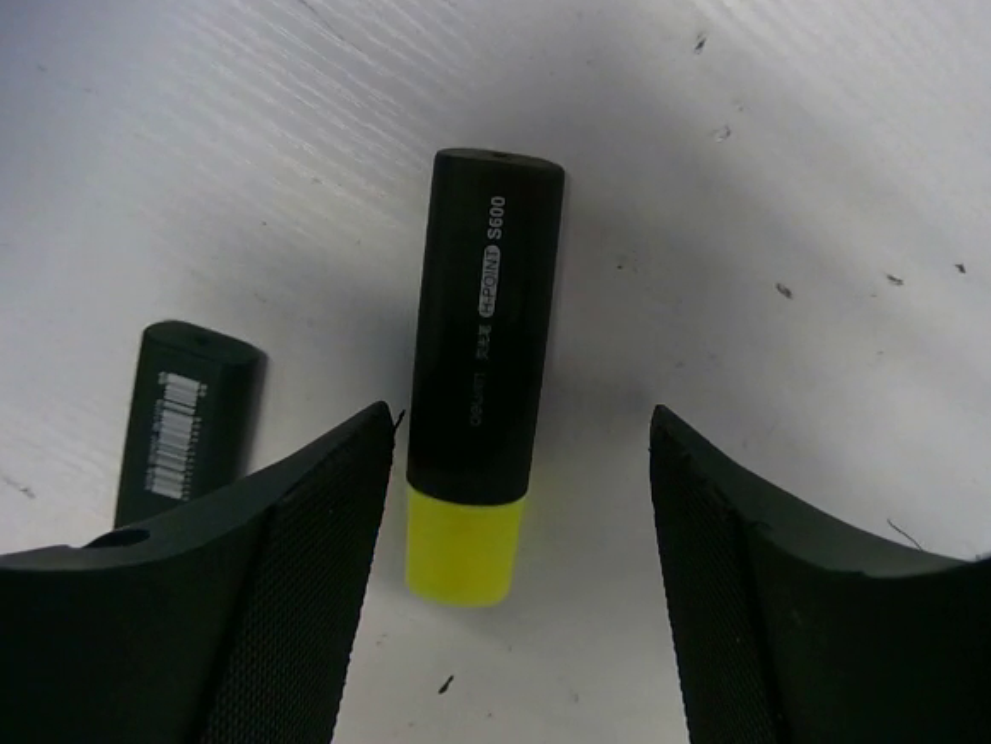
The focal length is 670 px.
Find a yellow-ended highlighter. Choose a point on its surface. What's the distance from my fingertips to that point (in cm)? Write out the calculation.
Where the fingertips would meet: pixel (517, 419), depth ≈ 14.9 cm
Yellow-ended highlighter: pixel (495, 210), depth ≈ 12.0 cm
Forward = object depth - fingertip depth = 12.0 - 14.9 = -2.9 cm
Right of the fingertips ≈ -0.3 cm
Down from the fingertips ≈ -4.1 cm
Total distance = √(forward² + right² + down²) = √((-2.9)² + (-0.3)² + (-4.1)²) = 5.0 cm
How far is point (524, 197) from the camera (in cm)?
12.0
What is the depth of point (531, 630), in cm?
18.7
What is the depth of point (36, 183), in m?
0.132
